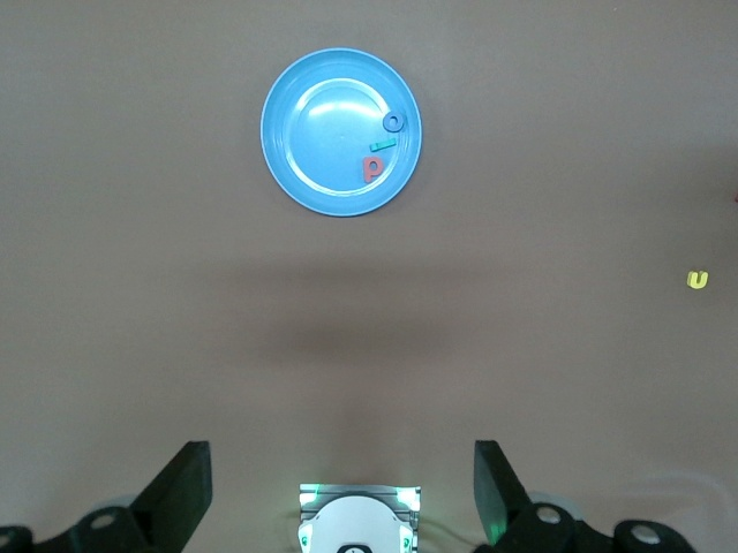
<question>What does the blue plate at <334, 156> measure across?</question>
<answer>19.7 cm.</answer>
